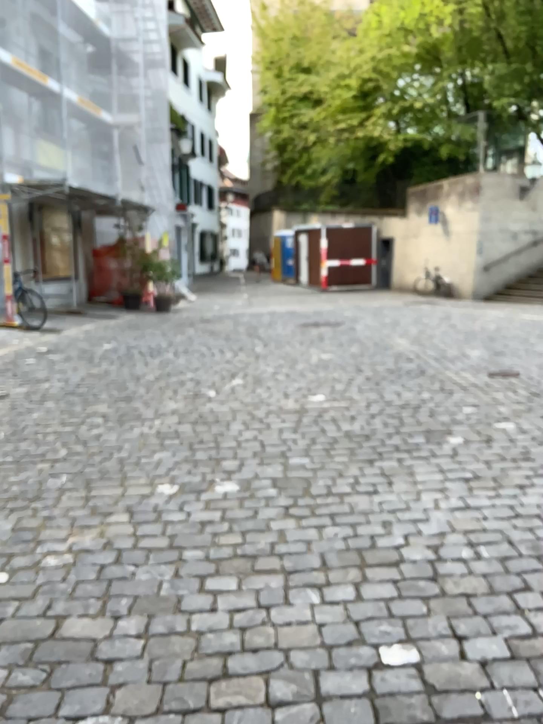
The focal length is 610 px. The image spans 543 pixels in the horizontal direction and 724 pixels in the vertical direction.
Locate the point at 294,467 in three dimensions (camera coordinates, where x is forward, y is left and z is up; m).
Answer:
(3.75, -0.13, -0.66)

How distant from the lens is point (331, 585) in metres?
2.44

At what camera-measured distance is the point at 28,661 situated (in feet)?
6.85

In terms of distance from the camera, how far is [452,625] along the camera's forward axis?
2.16m

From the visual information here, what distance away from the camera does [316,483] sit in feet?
11.4

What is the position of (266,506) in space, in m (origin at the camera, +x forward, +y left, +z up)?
(3.20, 0.04, -0.77)

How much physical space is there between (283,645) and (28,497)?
6.49ft

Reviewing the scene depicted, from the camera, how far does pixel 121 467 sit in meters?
3.86

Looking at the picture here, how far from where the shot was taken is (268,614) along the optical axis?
2.27 m

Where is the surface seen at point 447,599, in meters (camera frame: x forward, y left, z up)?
(2.31, -0.66, -0.91)

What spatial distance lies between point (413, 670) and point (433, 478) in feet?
5.31

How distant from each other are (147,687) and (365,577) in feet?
3.17

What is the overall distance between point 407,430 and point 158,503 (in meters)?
1.91

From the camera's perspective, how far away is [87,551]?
2.81 metres

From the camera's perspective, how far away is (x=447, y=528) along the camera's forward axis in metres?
2.86

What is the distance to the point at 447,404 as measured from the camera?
4852 millimetres

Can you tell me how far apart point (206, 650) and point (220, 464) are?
1791mm
